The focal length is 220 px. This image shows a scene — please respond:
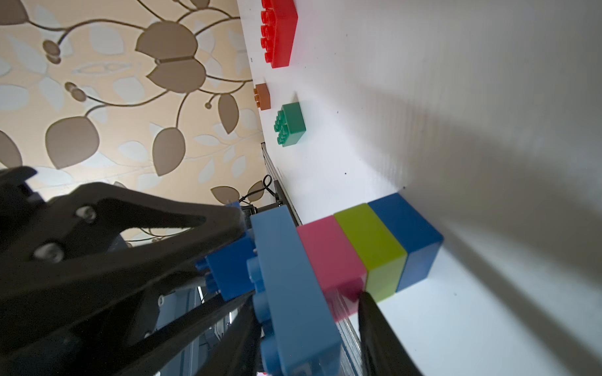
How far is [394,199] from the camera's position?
0.107 meters

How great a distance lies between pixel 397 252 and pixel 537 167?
0.162ft

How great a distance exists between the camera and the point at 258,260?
0.092 meters

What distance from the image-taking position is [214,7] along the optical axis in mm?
590

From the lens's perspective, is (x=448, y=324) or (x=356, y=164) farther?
(x=356, y=164)

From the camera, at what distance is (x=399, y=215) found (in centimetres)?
10.0

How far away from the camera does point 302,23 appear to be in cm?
17.4

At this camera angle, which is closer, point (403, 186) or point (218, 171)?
point (403, 186)

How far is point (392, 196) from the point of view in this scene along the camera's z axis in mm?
109

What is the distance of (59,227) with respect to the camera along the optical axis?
0.104 metres

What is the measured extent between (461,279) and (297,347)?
2.62 inches

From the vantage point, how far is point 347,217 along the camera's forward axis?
106 mm

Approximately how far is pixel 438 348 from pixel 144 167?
87.6 cm

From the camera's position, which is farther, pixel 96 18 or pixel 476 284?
pixel 96 18

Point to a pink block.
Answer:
(349, 255)

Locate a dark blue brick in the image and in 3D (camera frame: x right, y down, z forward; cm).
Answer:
(229, 265), at (-3.6, 3.6, 11.3)

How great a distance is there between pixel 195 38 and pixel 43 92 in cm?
40.9

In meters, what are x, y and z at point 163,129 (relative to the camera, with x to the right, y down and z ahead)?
(-0.433, -0.172, 0.703)

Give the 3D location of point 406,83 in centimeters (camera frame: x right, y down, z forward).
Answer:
(4.1, -3.8, 8.4)
